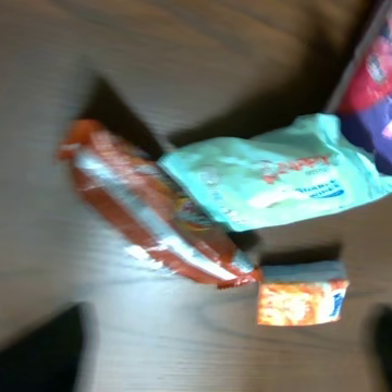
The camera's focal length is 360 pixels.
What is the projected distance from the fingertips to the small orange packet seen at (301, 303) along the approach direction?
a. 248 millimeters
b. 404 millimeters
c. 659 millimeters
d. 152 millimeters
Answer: d.
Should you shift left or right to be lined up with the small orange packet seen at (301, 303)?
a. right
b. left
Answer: a.
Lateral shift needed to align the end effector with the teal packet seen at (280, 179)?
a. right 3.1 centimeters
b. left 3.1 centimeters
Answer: a.
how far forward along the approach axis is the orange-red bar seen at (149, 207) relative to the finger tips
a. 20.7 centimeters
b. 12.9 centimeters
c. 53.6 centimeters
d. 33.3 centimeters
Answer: b.
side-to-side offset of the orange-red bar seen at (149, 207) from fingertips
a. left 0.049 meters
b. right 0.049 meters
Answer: a.
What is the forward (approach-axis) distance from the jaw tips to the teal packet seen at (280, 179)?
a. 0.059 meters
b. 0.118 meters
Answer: b.
